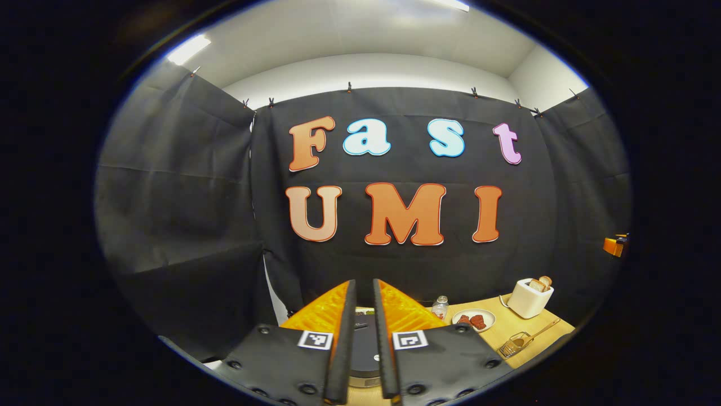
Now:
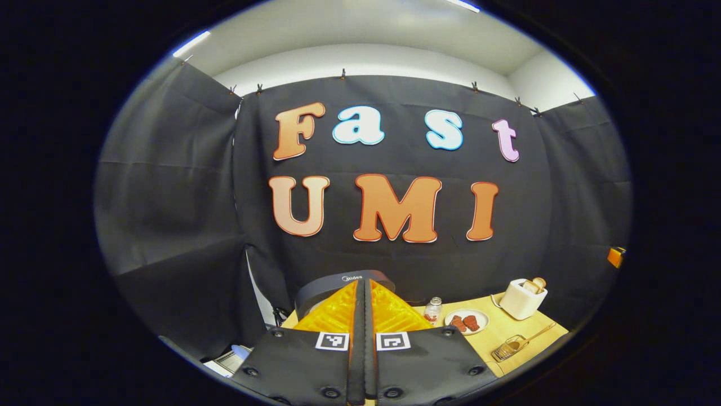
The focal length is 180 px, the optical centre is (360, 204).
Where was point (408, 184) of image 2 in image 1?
[414, 190]
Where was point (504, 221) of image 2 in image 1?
[509, 223]
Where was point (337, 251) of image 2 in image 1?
[350, 255]
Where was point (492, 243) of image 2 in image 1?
[498, 245]
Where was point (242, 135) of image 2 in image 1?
[258, 147]
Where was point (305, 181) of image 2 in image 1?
[319, 191]
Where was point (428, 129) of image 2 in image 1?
[431, 138]
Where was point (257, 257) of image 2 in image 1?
[274, 262]
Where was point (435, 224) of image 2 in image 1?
[441, 227]
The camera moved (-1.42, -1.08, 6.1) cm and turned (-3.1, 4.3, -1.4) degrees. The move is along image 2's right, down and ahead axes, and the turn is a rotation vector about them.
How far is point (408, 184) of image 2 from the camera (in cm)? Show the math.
In image 1: (414, 190)
Lens distortion: small
With the camera's turn undone = (414, 190) rotated by (3.1, -4.3, 1.4) degrees = (400, 182)
Disparity in x = 400 - 408 = -8 px, too small to triangulate
Estimated depth ≈ 72.7 cm
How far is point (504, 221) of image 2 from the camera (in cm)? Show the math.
In image 1: (509, 223)
Lens distortion: too large to triangulate
Estimated depth ≈ 68.8 cm
